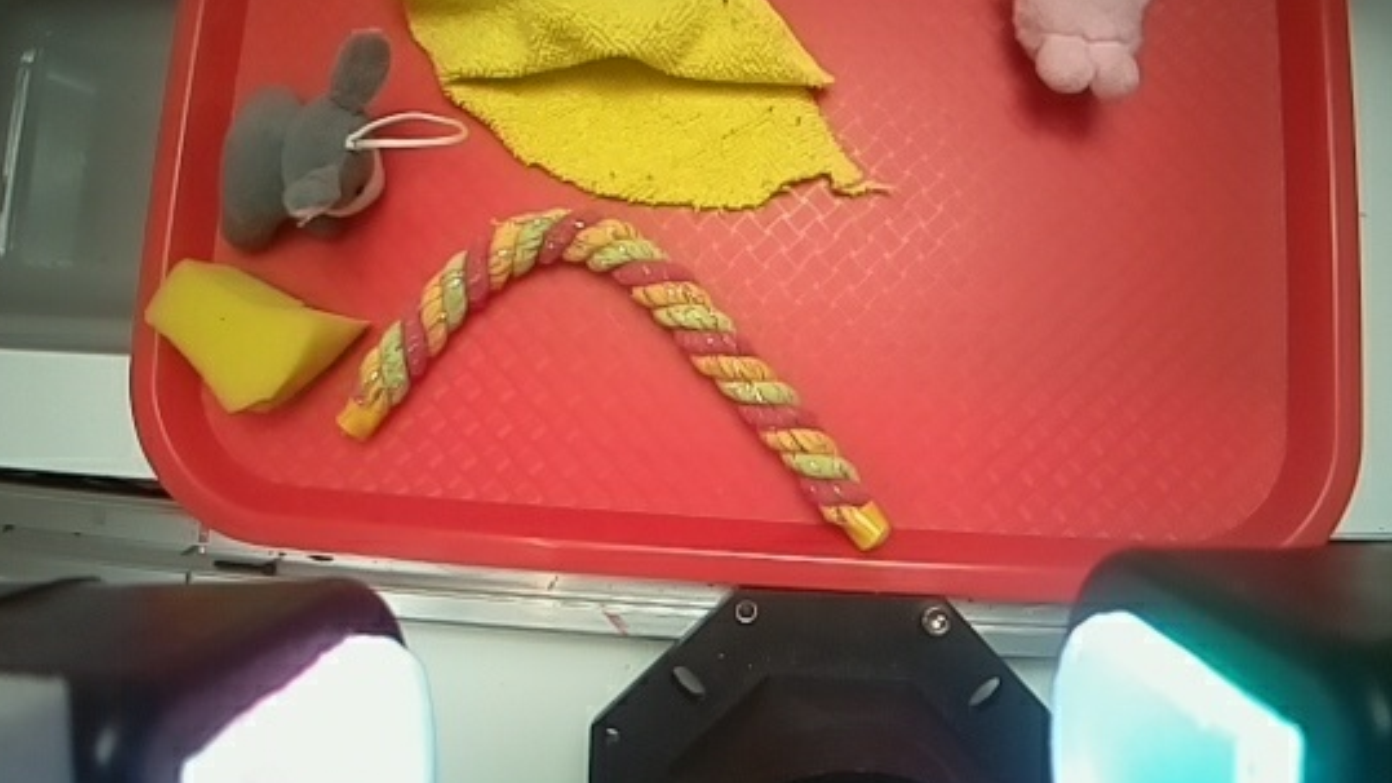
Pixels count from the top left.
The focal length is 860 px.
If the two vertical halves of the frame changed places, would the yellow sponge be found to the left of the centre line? No
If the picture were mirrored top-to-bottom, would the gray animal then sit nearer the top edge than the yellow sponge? No
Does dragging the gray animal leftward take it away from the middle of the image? Yes
